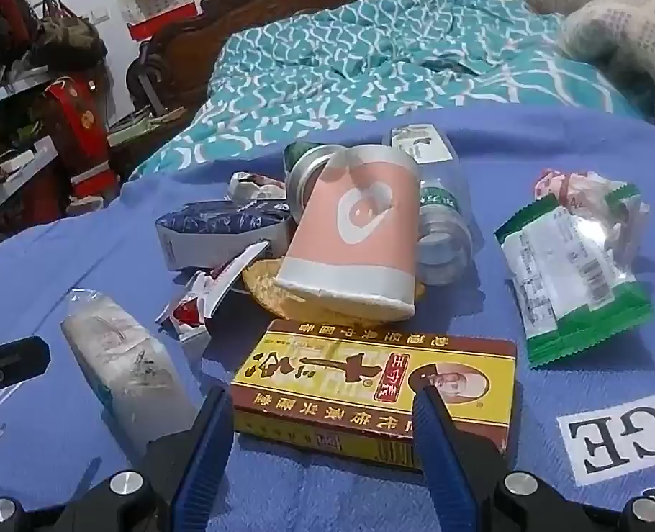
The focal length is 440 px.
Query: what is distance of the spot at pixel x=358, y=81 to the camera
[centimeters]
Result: 105.3 cm
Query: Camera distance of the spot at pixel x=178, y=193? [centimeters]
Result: 54.9 cm
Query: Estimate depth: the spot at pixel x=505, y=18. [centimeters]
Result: 151.3 cm
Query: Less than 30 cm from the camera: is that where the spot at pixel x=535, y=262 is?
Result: yes
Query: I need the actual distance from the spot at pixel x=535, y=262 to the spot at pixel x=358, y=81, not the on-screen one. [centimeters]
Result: 95.6 cm
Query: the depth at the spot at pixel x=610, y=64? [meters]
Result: 0.609 m
